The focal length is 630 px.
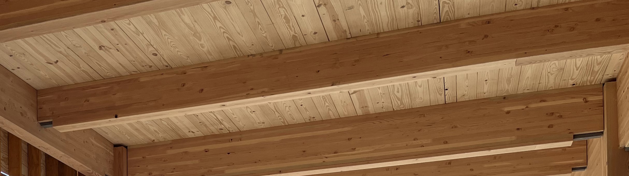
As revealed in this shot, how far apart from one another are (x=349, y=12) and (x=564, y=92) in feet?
6.40

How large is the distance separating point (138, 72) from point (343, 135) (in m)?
1.68

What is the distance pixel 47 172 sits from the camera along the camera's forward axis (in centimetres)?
501

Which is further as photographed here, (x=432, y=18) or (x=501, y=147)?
(x=501, y=147)

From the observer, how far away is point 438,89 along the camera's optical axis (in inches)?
179

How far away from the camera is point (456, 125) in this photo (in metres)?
4.79

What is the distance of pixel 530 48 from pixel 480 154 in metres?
1.51

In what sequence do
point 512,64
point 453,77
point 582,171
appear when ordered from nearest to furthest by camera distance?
1. point 512,64
2. point 453,77
3. point 582,171

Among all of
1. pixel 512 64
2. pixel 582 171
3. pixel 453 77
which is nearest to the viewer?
pixel 512 64

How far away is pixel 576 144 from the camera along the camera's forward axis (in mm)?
5148

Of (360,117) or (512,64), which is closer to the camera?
(512,64)

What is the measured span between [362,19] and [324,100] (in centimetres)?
114

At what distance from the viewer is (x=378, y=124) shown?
195 inches

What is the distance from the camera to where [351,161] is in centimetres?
502

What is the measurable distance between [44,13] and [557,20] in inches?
107

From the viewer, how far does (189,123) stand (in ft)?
16.5

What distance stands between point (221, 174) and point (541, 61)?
2.75 meters

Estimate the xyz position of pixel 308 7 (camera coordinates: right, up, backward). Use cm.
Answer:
(-3, 45, -350)

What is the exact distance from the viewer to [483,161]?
5461 mm

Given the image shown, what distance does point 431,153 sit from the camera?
484 cm

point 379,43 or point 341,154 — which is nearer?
point 379,43

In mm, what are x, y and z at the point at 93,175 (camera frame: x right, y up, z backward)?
(-1753, -693, -5031)

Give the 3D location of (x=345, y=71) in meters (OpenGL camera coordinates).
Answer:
(0.19, 0.10, -3.81)
